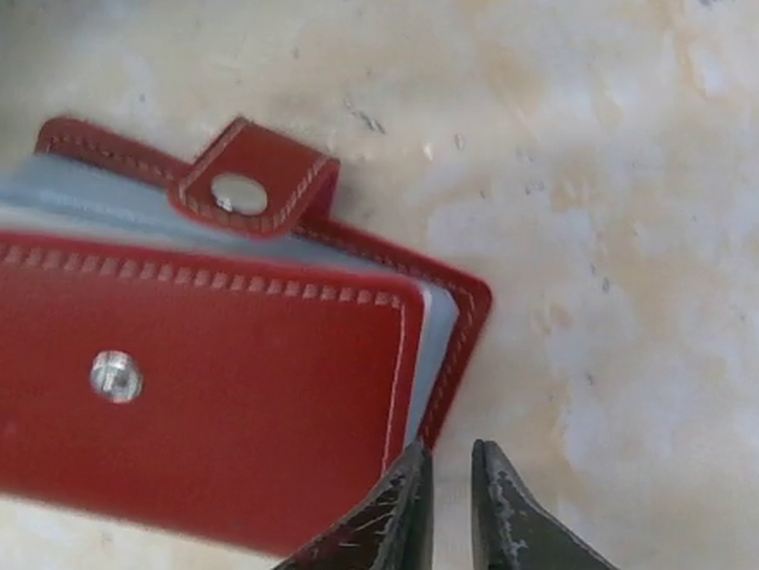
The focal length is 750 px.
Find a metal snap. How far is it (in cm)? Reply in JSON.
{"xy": [241, 195], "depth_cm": 12.9}
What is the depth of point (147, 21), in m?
0.157
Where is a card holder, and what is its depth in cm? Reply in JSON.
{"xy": [159, 384], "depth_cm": 13.4}
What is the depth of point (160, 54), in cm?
15.8
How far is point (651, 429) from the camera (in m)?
0.181
